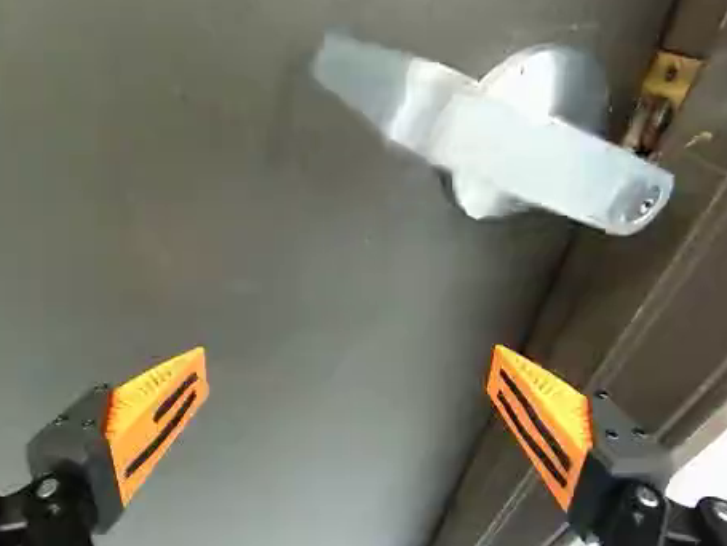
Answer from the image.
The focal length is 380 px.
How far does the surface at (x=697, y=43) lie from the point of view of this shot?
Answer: around 17.7 cm
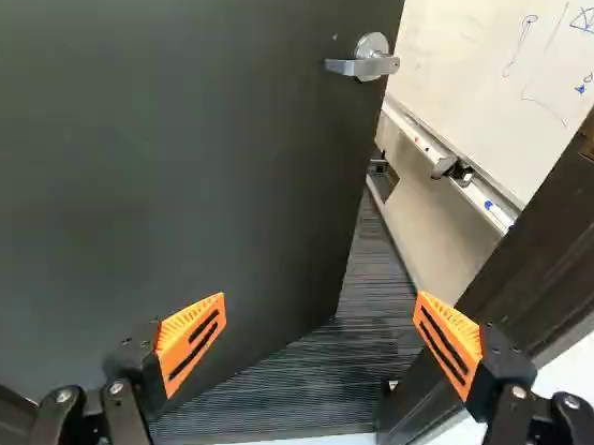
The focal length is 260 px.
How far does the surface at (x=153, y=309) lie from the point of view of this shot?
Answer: around 58.5 cm
